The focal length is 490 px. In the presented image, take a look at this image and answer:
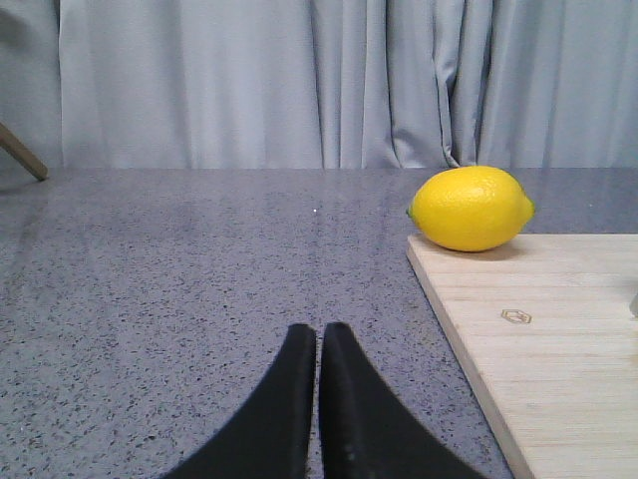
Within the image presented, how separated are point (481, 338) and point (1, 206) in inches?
21.02

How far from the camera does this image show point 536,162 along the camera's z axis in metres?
0.764

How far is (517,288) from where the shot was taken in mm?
333

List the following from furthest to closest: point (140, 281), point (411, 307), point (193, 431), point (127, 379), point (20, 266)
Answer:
point (20, 266) > point (140, 281) > point (411, 307) > point (127, 379) > point (193, 431)

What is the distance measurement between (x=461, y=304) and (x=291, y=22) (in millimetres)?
493

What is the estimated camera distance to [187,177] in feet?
2.243

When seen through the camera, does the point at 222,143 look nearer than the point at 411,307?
No

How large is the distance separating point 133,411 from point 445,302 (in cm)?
19.0

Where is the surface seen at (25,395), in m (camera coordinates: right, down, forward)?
(-0.153, 0.092, 0.258)

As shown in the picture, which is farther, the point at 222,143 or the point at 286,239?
the point at 222,143

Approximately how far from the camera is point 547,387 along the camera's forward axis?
9.35 inches

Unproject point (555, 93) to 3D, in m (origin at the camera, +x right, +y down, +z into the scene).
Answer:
(0.349, -0.186, 0.733)

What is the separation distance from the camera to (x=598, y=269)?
36.4 centimetres

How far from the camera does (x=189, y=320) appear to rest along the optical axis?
328 millimetres

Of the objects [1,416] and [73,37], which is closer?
[1,416]

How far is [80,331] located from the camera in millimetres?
315

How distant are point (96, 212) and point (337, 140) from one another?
0.350 metres

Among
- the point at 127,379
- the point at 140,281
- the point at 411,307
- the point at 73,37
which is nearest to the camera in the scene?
the point at 127,379

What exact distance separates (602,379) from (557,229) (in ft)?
0.931

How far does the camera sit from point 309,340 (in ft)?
0.337

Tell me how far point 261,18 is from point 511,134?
401mm

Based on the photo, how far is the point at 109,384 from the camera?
266mm

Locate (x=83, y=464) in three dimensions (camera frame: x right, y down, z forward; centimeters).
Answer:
(-10.3, 10.7, 21.7)
